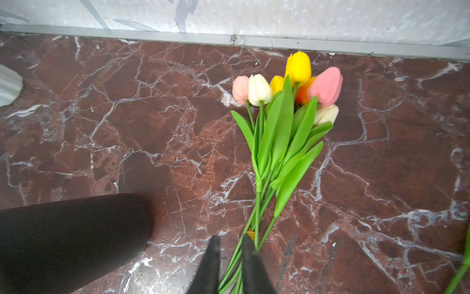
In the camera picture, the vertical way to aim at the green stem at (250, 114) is up.
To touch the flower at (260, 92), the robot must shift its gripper 4.7 centimeters right, 4.9 centimeters up and 17.6 centimeters forward.
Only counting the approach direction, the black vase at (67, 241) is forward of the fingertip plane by 4.1 centimeters.
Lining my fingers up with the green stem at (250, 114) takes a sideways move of 3.7 centimeters right.
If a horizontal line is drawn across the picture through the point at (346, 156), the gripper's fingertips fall below it.
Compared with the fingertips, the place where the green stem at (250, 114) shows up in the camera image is higher.
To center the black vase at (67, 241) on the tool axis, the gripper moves 14.9 centimeters left and 5.5 centimeters down.
